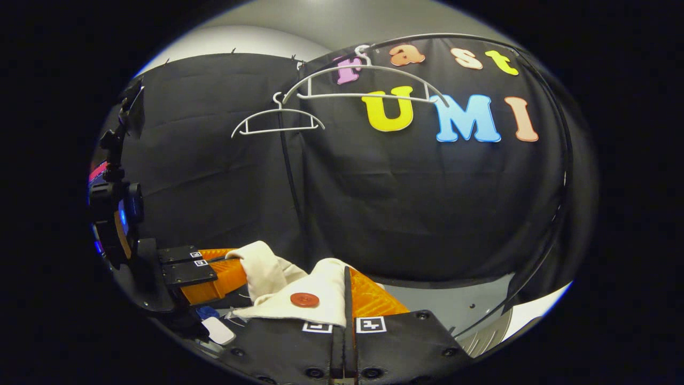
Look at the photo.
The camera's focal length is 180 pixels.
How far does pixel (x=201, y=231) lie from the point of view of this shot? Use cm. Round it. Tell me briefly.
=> Looks like 59 cm.
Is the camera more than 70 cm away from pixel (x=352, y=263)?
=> Yes.
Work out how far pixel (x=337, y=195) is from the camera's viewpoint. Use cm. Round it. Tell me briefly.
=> 109 cm.
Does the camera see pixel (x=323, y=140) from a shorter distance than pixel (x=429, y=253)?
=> No.
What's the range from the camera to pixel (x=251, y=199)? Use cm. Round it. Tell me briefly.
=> About 85 cm from the camera.
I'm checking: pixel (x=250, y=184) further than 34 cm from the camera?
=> Yes.
